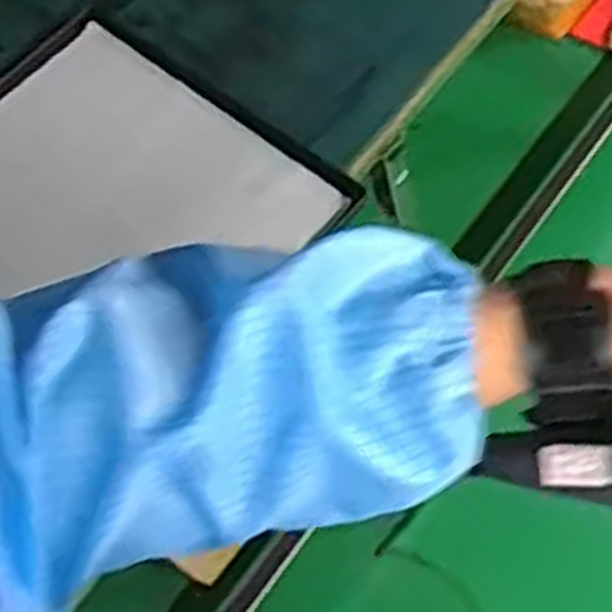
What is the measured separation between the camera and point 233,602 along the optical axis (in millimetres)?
1403

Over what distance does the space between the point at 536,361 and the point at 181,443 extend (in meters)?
0.135

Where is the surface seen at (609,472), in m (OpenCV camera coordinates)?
(0.116, 0.064, 0.392)

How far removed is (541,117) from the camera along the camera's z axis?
5.709ft

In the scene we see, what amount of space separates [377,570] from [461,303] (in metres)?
1.267

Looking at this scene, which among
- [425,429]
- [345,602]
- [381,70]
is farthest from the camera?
[345,602]

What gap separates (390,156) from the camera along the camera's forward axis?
1013mm

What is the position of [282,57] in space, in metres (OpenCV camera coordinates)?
(-0.024, -0.244, 1.001)

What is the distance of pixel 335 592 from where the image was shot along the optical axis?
1.628 m

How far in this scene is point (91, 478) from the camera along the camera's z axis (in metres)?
0.402

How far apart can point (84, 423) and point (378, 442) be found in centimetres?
10.7

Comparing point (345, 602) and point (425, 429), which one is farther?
point (345, 602)

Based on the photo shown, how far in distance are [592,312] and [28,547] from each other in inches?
8.78

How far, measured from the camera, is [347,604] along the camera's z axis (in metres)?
1.626

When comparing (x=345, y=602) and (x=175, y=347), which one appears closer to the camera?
(x=175, y=347)

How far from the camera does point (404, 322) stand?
1.276 ft

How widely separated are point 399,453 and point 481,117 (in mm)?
1511

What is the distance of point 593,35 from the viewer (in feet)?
5.882

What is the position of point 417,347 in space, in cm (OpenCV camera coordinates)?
(4.3, 1.5, 39.3)

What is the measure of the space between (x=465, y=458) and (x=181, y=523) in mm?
113

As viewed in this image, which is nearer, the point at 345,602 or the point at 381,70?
the point at 381,70

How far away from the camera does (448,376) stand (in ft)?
1.284

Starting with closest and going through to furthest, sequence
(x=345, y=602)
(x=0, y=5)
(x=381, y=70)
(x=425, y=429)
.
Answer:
(x=425, y=429) < (x=381, y=70) < (x=0, y=5) < (x=345, y=602)
